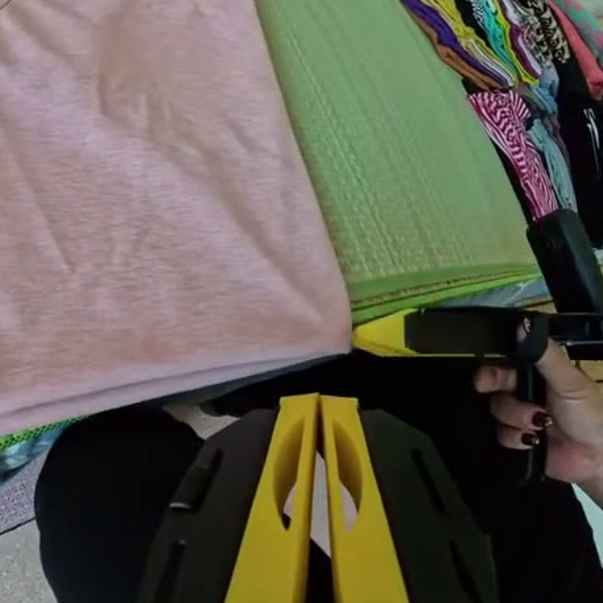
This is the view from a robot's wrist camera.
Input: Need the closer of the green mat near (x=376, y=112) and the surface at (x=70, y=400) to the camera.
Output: The surface at (x=70, y=400).
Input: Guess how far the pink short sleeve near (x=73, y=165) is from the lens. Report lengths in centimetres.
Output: 28.6cm.
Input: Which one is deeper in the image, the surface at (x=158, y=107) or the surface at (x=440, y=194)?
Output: The surface at (x=440, y=194).
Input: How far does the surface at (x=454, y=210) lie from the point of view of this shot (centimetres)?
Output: 69.5cm.
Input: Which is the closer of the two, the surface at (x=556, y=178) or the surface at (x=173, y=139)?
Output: The surface at (x=173, y=139).
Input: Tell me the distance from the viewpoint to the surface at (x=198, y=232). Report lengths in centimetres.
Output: 33.5cm.
